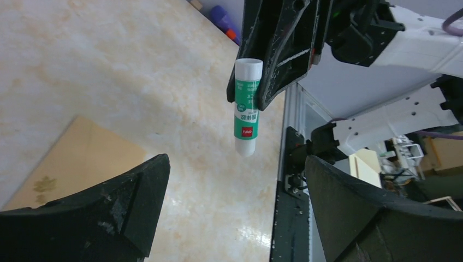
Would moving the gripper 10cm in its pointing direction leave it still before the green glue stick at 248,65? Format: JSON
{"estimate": false}
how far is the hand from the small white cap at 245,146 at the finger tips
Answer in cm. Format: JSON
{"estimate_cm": 4.3}
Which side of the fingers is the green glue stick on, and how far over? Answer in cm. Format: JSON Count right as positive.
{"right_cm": 0.9}
